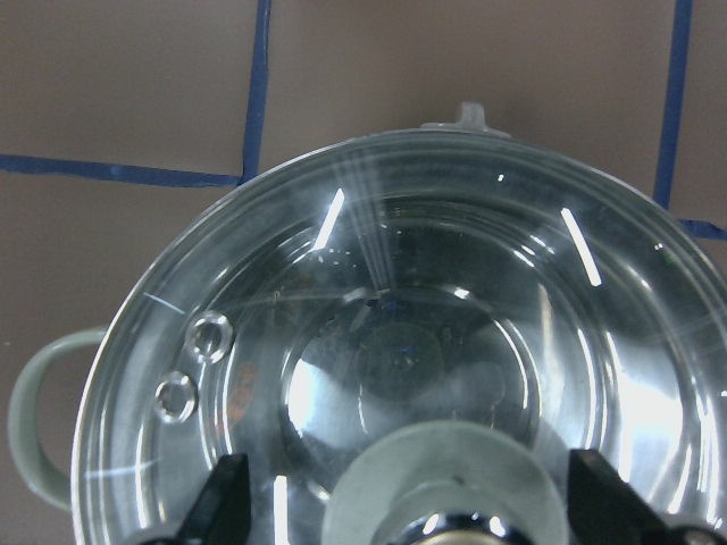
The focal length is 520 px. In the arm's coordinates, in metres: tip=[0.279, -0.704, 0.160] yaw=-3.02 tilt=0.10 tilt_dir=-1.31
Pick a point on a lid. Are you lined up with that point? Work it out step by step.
Lid: at (454, 285)
Spot straight below the gripper: (405, 466)
Error right in the image ≈ 0.033 m
Error up in the image ≈ 0.052 m
Image right, in the arm's axes = (cos(yaw), sin(yaw)) = (cos(-3.02), sin(-3.02)) = (-0.993, -0.121)
Image up, in the arm's axes = (-sin(yaw), cos(yaw)) = (0.121, -0.993)
Move = error right · image right + error up · image up = 0.033 · (-0.993, -0.121) + 0.052 · (0.121, -0.993) = (-0.026, -0.056) m
Target = tip + move = (0.279, -0.704) + (-0.026, -0.056) = (0.253, -0.760) m
Distance to move = √((-0.026)² + (-0.056)²) = 0.062 m
Lined up (within 0.02 m)? 0.062 ≥ 0.02, so no
